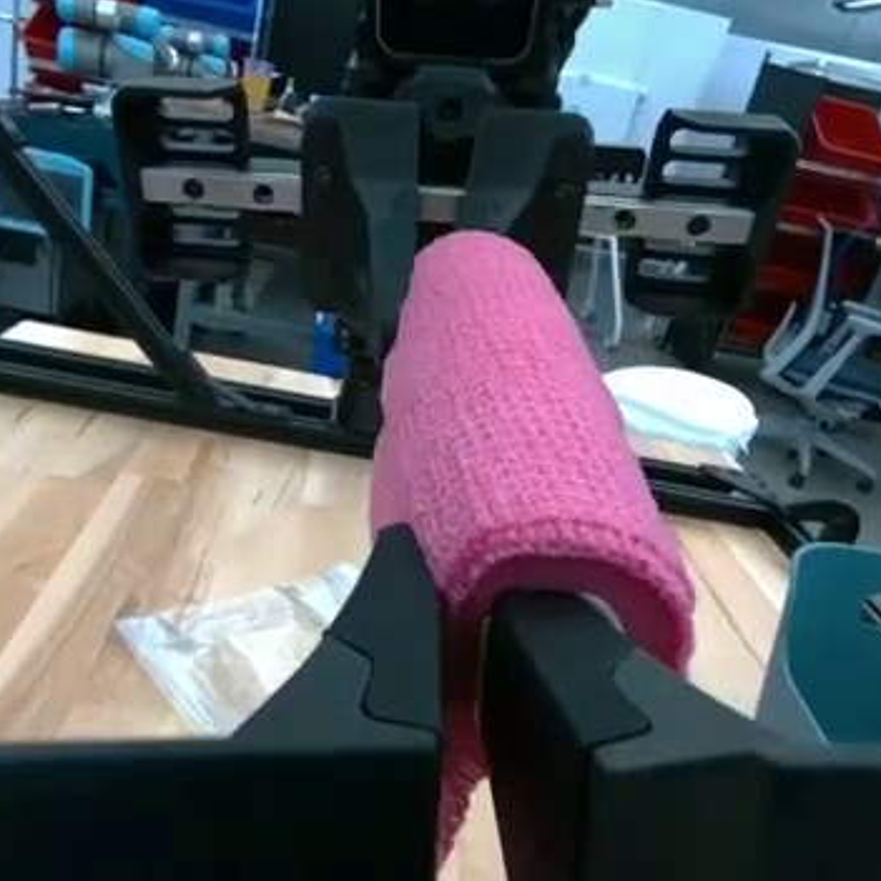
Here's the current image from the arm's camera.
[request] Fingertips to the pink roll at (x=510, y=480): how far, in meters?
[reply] 0.02
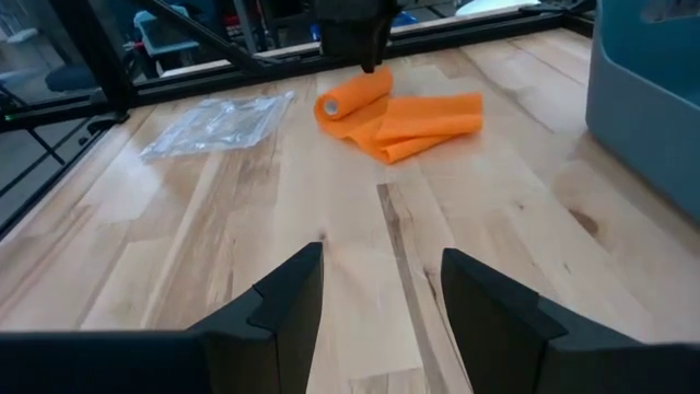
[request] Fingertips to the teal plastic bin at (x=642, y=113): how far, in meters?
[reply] 0.25
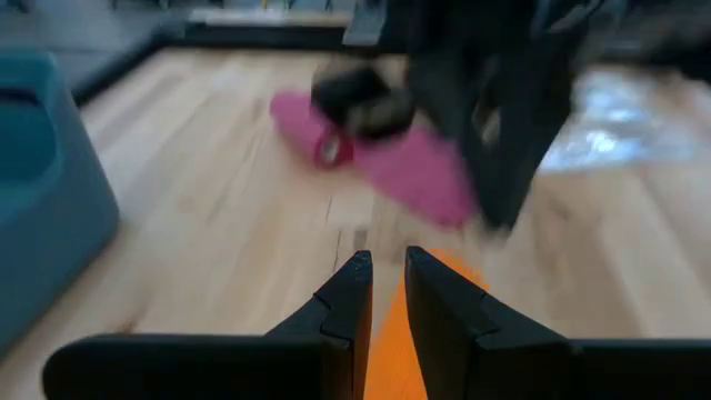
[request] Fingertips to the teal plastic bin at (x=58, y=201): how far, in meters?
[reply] 0.22
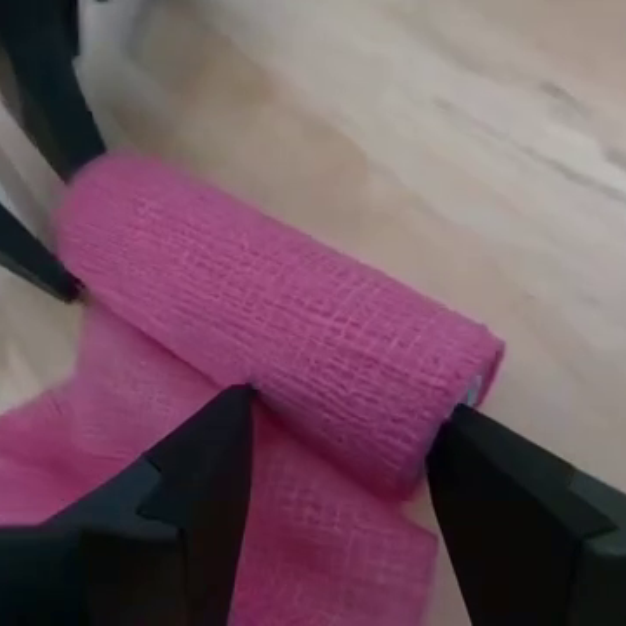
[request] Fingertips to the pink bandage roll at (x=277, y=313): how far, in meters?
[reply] 0.02
